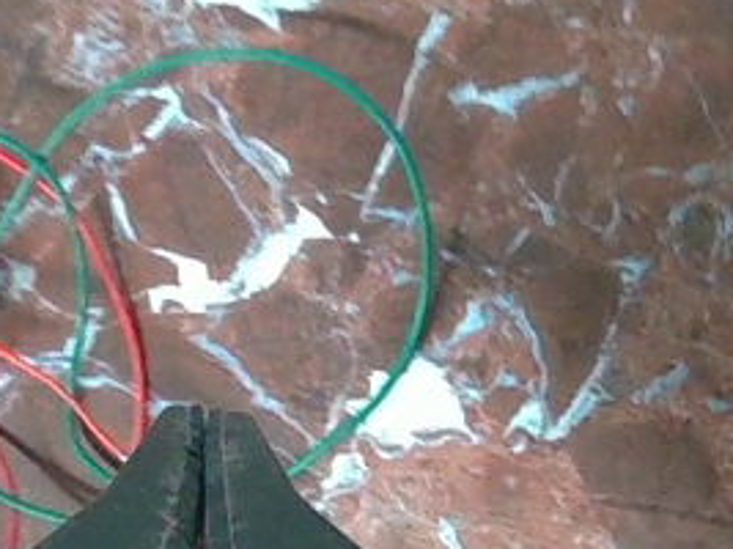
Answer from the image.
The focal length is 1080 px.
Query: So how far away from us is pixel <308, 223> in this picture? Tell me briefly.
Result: 205 mm from the camera.
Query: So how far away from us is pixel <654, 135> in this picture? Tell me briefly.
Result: 179 mm from the camera.
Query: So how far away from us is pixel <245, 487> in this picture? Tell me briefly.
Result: 107 mm from the camera.
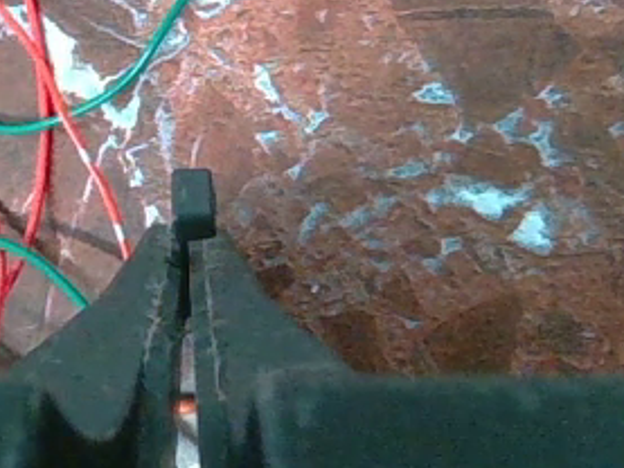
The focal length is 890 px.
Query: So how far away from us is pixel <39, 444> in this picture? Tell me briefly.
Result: 36 mm from the camera.
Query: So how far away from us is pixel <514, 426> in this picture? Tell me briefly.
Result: 35 mm from the camera.
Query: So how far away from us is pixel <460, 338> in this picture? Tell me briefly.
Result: 136 mm from the camera.
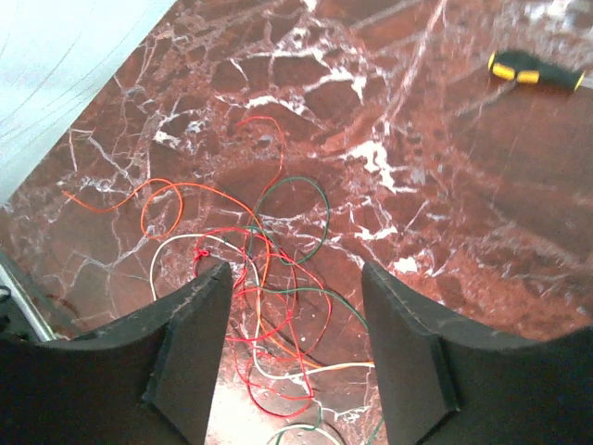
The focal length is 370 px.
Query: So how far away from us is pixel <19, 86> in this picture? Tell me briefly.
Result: 567 mm from the camera.
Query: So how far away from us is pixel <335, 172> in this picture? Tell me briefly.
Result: 405 mm from the camera.
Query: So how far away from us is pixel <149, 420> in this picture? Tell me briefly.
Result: 70 mm from the camera.
